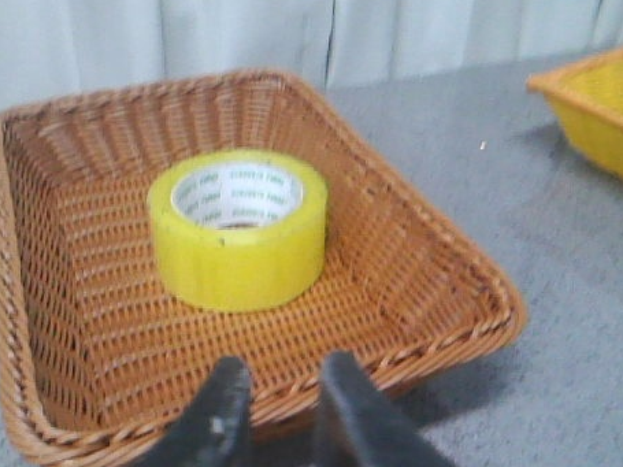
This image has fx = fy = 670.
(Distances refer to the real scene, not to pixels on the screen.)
As the crow flies, the spot at 40,54 to the spot at 604,366 is 48 centimeters.
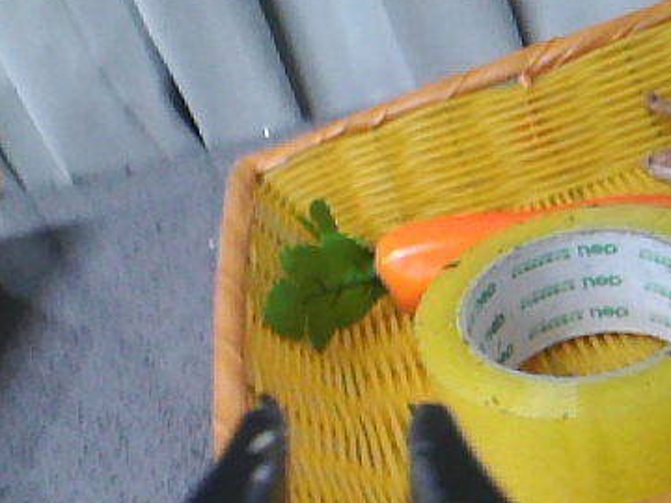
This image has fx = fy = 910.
As the crow flies, the spot at 81,138 to the spot at 388,308 is 35 centimeters.
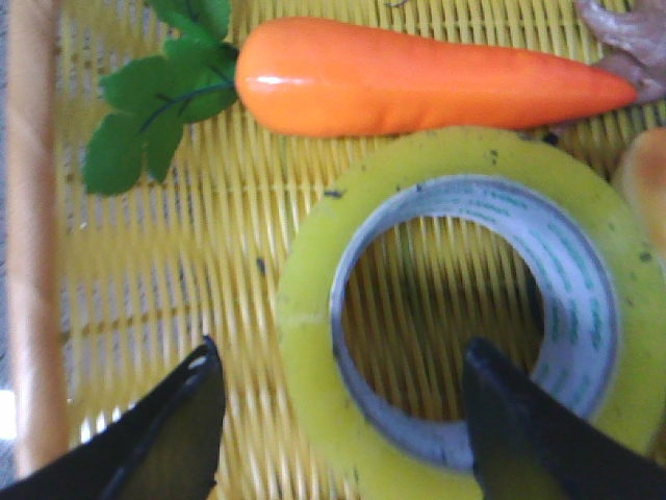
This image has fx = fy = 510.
As the crow flies, the spot at 159,166 to the spot at 338,115 is 7 centimeters.
